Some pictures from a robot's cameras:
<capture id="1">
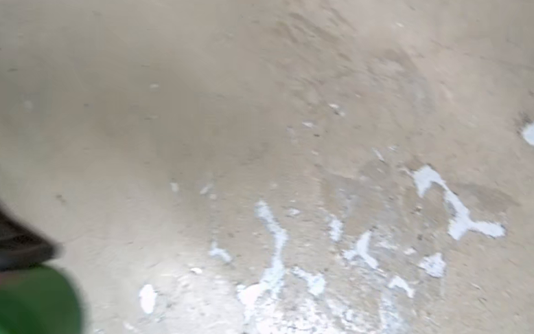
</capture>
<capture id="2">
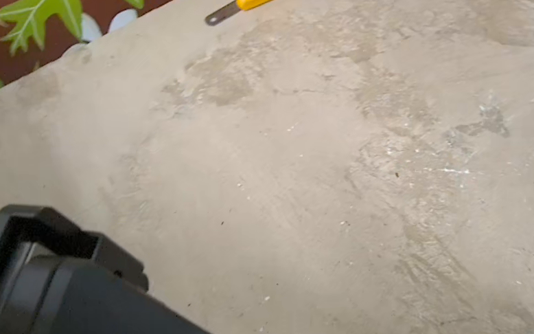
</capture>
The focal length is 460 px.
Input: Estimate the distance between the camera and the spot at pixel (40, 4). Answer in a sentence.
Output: In camera coordinates, the spot at pixel (40, 4) has a depth of 53 cm.
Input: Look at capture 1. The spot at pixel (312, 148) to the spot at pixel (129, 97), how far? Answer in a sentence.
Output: A string stretched from the spot at pixel (312, 148) to the spot at pixel (129, 97) would measure 14 cm.
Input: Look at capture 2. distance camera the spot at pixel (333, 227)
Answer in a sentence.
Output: The estimated depth of the spot at pixel (333, 227) from the camera is 35 cm.
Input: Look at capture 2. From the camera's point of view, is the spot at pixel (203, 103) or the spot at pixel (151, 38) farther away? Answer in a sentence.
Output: Ranking the spot at pixel (151, 38) and the spot at pixel (203, 103) by depth, the farther comes out as the spot at pixel (151, 38).
